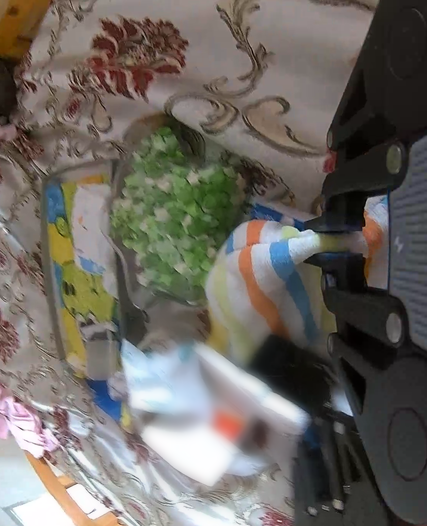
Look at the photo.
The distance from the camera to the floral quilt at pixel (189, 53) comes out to 21.3 cm.
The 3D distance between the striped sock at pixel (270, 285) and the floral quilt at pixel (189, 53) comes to 22.4 cm.
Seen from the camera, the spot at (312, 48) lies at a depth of 13.4 cm.
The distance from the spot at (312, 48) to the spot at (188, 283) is 19.1 cm.
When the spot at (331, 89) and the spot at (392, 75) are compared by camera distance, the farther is the spot at (331, 89).
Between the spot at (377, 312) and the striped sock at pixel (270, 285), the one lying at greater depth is the striped sock at pixel (270, 285).
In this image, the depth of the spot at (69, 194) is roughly 40.8 cm.
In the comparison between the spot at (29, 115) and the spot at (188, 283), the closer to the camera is the spot at (188, 283).
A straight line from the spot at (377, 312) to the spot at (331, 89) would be 16.3 cm long.
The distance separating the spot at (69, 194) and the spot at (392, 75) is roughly 45.9 cm.
